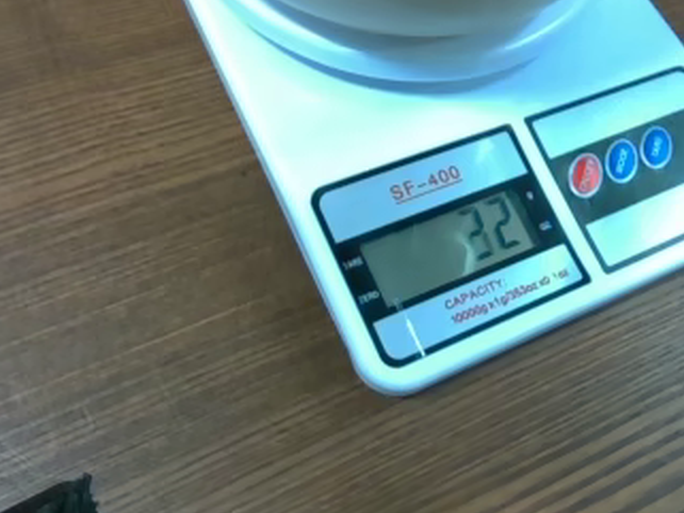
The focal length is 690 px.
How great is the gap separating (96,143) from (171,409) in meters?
0.090

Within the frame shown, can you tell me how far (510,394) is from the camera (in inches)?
7.98

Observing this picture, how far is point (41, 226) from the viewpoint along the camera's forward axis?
21.9cm

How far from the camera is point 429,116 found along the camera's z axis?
0.698 ft

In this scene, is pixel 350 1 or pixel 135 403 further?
pixel 135 403

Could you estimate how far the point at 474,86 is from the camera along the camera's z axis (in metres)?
0.218

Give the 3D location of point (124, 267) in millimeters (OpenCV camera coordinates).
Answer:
(-63, 3, 215)

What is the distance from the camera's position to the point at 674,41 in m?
0.233

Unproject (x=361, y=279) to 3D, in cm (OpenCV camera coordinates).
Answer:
(0.6, 0.7, 19.4)

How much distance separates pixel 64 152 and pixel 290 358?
9.8 centimetres

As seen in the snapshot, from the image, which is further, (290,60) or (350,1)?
(290,60)

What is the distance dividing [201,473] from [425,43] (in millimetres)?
136

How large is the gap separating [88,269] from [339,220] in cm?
7.6

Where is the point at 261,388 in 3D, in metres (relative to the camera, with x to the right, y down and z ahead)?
(-0.022, 0.038, 0.201)

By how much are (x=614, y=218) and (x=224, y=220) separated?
12.2 centimetres

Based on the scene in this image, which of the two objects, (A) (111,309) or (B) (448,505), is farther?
(A) (111,309)

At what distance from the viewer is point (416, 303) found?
0.193m

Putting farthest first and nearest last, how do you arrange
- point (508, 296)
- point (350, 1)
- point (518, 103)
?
point (518, 103) → point (508, 296) → point (350, 1)

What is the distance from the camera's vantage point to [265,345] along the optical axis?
8.12 inches

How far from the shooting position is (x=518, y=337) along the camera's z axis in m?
0.194

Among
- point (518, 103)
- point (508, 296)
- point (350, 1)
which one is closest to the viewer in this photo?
point (350, 1)

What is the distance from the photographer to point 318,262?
0.195m

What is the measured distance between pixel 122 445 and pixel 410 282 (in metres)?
0.089
